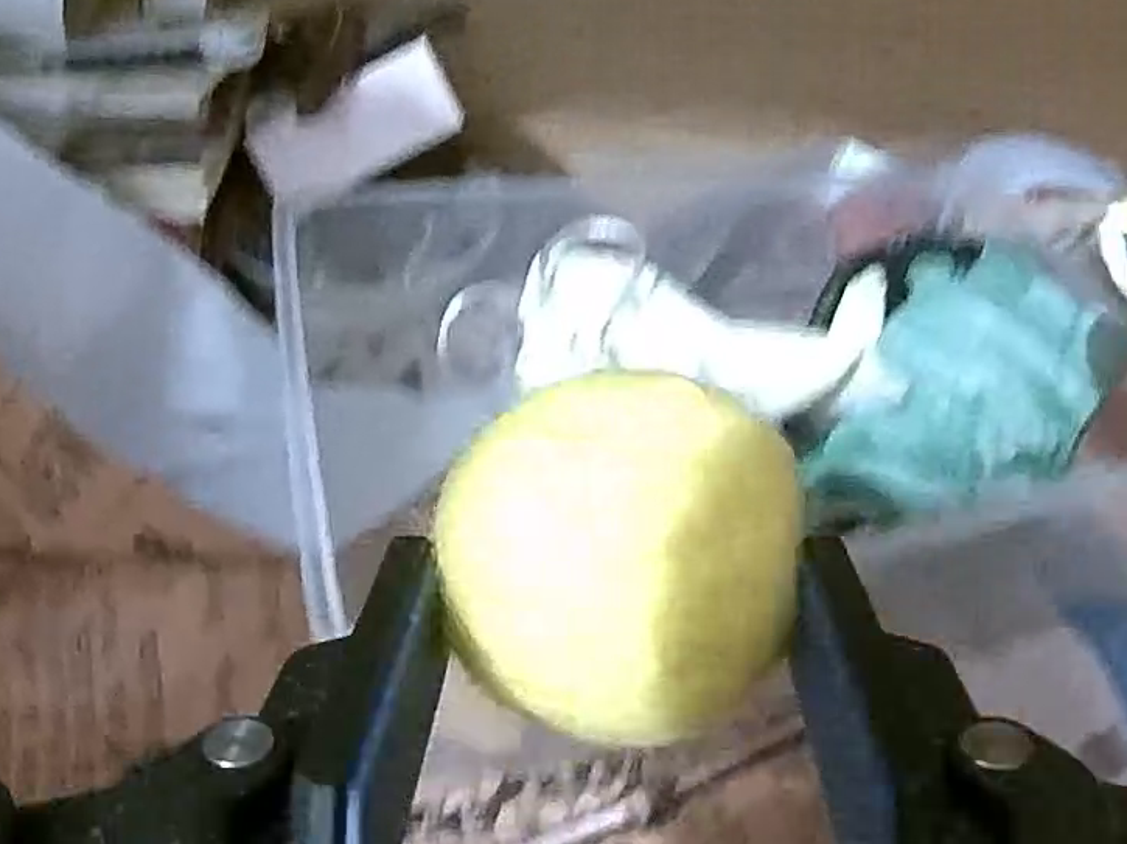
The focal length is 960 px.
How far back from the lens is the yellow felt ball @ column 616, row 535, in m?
0.097 m.

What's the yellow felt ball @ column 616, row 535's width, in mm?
40 mm.

